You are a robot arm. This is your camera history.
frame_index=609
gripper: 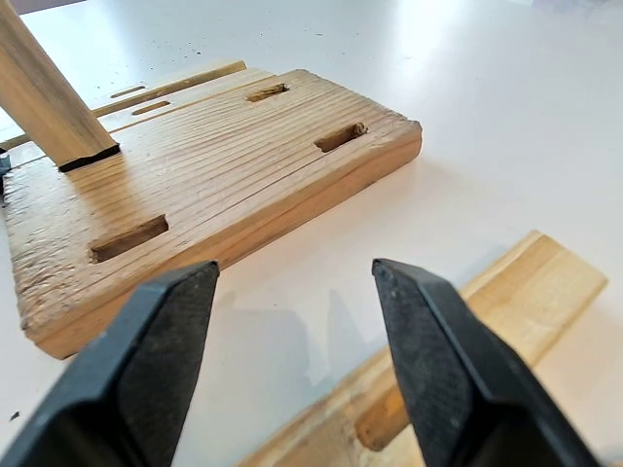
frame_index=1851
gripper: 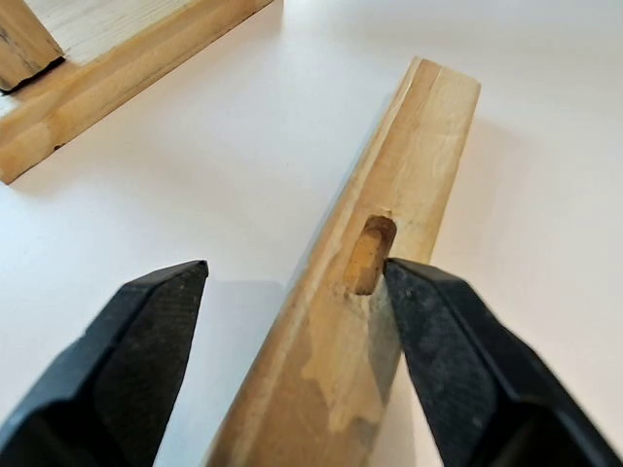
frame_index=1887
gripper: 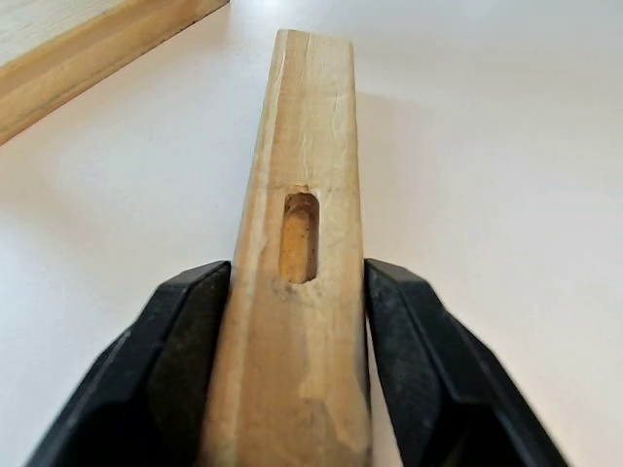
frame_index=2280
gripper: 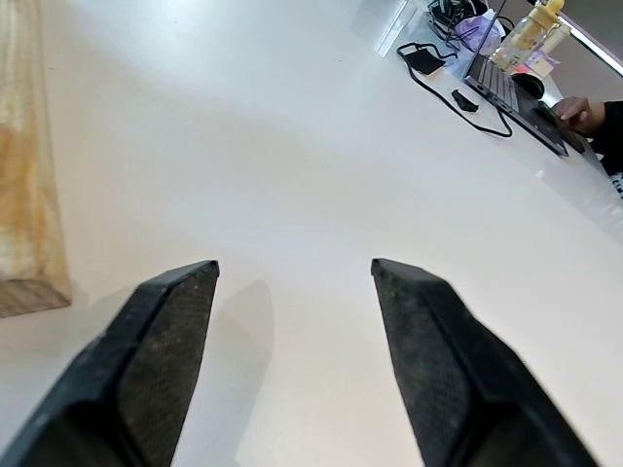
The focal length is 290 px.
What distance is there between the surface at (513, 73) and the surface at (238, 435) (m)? about 0.949 meters
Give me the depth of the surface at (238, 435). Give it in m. about 0.101 meters
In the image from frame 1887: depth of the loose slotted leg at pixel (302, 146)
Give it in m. about 0.113 meters
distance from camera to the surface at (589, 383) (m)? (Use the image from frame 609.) about 0.111 meters
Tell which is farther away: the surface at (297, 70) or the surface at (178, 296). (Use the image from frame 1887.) the surface at (297, 70)
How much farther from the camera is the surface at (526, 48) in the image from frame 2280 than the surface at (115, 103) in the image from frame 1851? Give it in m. 0.506 meters
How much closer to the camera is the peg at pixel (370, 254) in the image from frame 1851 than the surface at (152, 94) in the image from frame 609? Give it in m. 0.132 meters
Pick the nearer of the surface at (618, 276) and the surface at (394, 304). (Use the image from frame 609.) the surface at (394, 304)
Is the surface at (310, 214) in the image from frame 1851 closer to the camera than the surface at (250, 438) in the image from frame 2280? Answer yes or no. no
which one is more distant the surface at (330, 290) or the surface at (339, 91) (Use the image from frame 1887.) the surface at (339, 91)
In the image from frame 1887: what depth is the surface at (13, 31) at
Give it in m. about 0.149 meters
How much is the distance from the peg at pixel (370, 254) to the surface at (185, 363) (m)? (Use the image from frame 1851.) about 0.071 meters
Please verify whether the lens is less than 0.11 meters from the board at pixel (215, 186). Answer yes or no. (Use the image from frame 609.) no
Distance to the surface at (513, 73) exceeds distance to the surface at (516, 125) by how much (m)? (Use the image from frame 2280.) about 0.214 meters
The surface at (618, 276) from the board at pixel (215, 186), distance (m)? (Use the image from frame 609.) about 0.203 meters
